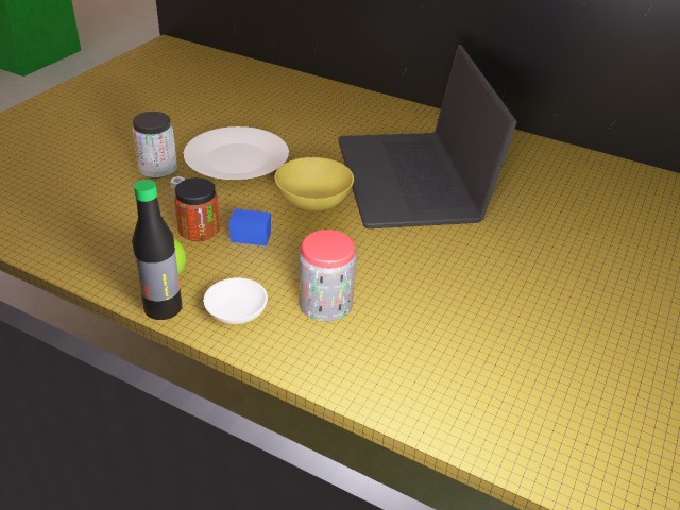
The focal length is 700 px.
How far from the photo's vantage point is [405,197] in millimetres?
1384

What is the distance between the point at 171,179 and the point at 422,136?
0.562m

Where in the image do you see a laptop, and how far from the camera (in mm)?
(436, 160), 1499 mm

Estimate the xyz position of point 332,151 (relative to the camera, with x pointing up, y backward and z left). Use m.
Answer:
(0.227, -1.537, 0.017)

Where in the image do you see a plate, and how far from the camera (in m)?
(236, 153), 1.503 m

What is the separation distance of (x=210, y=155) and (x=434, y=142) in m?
0.490

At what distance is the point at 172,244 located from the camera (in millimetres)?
1041

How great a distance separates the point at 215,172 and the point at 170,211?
0.146 metres

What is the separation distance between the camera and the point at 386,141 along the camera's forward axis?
5.106ft

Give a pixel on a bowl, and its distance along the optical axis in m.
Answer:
(235, 301), 1.138 m

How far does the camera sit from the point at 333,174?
55.34 inches

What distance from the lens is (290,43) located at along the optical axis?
71.80 inches

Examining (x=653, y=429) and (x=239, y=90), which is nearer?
(x=653, y=429)

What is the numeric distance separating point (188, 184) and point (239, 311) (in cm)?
26.7

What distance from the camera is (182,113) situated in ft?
5.395

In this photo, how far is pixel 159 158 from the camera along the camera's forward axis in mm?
1390

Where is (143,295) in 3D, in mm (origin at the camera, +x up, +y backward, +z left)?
(-63, -1081, 302)

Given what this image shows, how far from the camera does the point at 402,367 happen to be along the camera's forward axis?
1047 mm

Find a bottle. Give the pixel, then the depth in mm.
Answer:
[155,256], 1025 mm

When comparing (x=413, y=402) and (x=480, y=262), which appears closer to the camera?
(x=413, y=402)

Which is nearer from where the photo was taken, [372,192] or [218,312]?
[218,312]
